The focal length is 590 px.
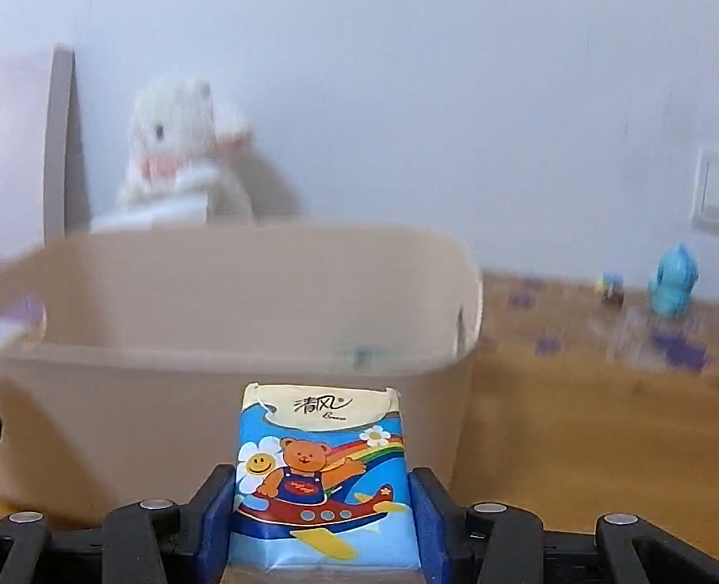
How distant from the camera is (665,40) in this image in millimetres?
537

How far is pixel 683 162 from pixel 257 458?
612 mm

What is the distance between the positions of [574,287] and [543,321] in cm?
11.1

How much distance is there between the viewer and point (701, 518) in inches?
11.51

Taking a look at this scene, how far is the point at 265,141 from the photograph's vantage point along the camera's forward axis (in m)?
0.69

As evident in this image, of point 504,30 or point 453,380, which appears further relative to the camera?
point 504,30

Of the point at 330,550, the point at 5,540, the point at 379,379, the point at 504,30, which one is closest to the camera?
the point at 5,540

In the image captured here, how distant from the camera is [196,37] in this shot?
2.189ft

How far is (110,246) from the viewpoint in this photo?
0.42m

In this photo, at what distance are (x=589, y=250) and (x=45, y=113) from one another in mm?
700

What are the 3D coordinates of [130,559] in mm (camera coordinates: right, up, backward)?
(-32, -38, -74)

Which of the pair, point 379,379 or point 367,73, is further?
point 367,73

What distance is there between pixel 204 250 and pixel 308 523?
1.075ft

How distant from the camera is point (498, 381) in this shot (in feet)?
1.47

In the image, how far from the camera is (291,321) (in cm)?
42.9

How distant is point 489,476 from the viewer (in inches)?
13.40

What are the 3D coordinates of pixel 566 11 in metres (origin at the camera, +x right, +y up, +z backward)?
(0.221, 0.299, -0.556)

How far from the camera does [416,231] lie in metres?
0.40

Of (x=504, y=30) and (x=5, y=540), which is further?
(x=504, y=30)

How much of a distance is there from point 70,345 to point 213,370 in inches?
9.93

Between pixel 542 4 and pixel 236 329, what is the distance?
0.46m

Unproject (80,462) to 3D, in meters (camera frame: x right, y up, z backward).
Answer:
(-0.134, -0.080, -0.256)

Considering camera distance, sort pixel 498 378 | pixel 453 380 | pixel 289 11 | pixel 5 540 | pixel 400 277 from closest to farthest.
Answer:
pixel 5 540 < pixel 453 380 < pixel 400 277 < pixel 498 378 < pixel 289 11
